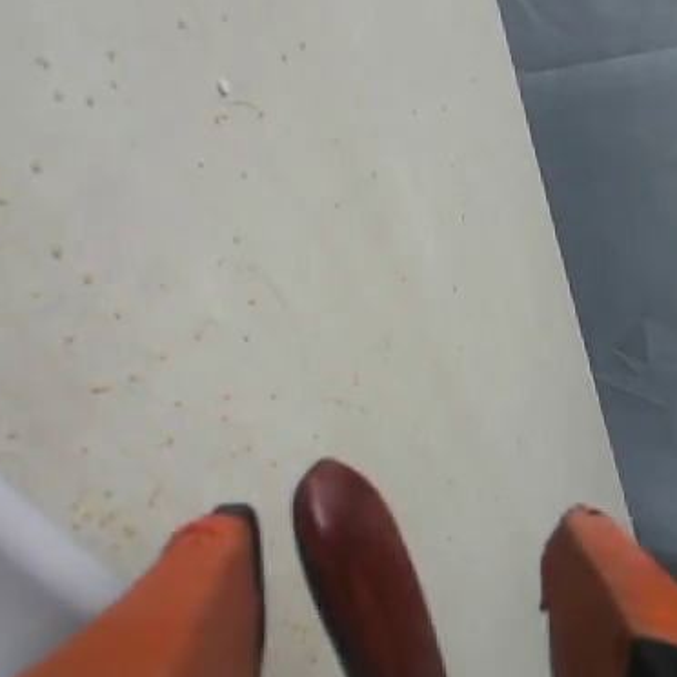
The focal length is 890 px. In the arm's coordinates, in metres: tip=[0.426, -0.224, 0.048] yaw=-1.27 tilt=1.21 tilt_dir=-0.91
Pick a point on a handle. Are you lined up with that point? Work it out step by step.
Handle: at (373, 610)
Where the gripper would land if it went straight down: (68, 528)
Gap right in the picture ≈ -0.019 m (measured in the arm's xy plane; from this camera angle, the point appears right of the landing spot)
Gap up in the picture ≈ 0.001 m
Picture right, in the arm's axes = (cos(yaw), sin(yaw)) = (cos(-1.27), sin(-1.27)) = (0.296, -0.955)
Picture up, in the arm's axes = (-sin(yaw), cos(yaw)) = (0.955, 0.296)
Move = gap right · picture right + gap up · picture up = -0.019 · (0.296, -0.955) + 0.001 · (0.955, 0.296) = (-0.005, 0.018) m
Goal = tip + move = (0.426, -0.224) + (-0.005, 0.018) = (0.421, -0.206) m
Distance to move = √((-0.005)² + 0.018²) = 0.019 m
Lined up (within 0.02 m)? 0.019 < 0.02, so yes
